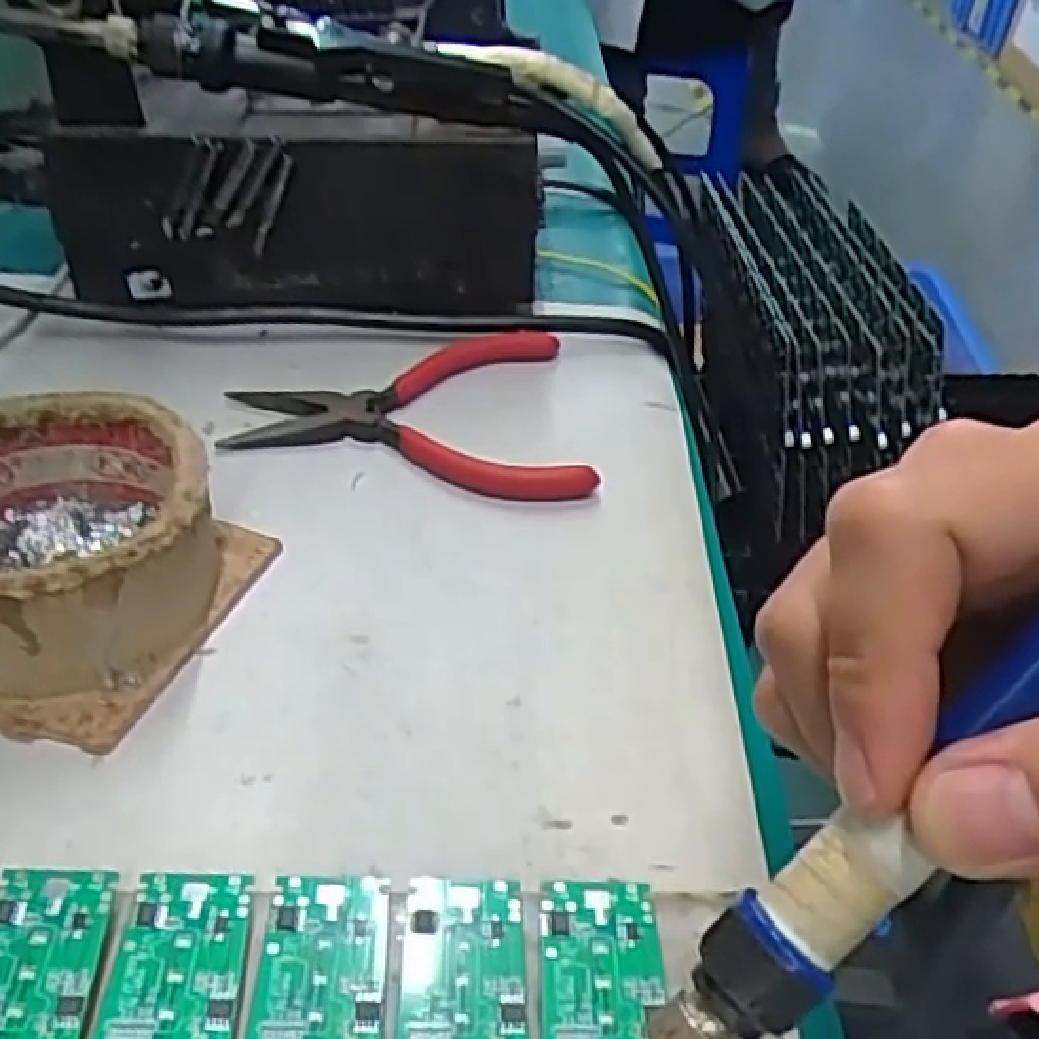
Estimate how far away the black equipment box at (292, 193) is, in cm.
40.9
